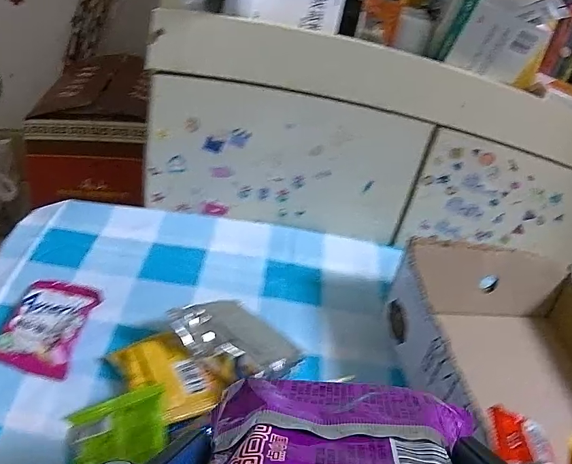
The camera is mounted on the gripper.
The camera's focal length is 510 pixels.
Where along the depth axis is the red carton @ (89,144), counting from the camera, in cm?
about 65.7 centimeters
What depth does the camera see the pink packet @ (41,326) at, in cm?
about 34.8 centimeters
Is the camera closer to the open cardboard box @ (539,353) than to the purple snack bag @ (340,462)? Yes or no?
no
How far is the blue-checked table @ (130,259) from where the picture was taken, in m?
about 0.444 meters
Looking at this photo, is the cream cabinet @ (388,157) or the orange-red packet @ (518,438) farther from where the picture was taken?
the cream cabinet
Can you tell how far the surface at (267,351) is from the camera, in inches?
about 13.2 inches
